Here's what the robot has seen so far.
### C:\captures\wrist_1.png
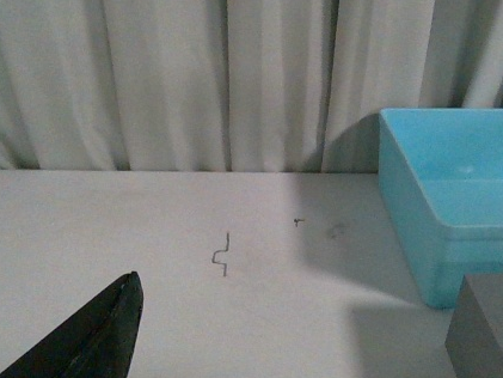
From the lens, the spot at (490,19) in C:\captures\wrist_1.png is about 51 centimeters away.
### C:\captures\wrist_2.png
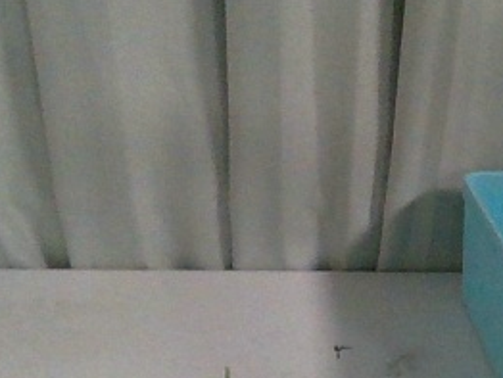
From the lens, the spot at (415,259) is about 62 centimeters away.
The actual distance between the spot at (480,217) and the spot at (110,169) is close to 27 centimeters.
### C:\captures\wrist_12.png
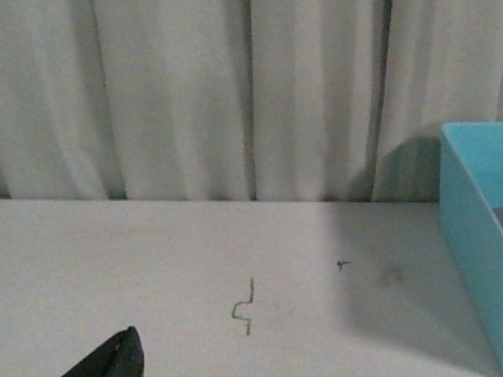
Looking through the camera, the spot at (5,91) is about 58 centimeters away.
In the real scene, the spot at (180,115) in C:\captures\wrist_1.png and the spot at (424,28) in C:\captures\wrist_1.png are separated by 30 centimeters, point to point.
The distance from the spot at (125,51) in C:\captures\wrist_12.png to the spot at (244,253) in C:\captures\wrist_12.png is 21 centimeters.
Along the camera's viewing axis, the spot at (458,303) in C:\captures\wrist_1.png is 37 centimeters out.
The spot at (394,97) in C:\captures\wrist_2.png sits 56 centimeters from the camera.
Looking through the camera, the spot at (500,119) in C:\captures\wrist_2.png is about 55 centimeters away.
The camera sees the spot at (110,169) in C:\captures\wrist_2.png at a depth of 59 centimeters.
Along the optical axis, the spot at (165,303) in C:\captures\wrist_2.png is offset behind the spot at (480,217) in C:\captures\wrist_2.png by 8 centimeters.
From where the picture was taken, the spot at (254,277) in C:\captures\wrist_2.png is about 63 centimeters away.
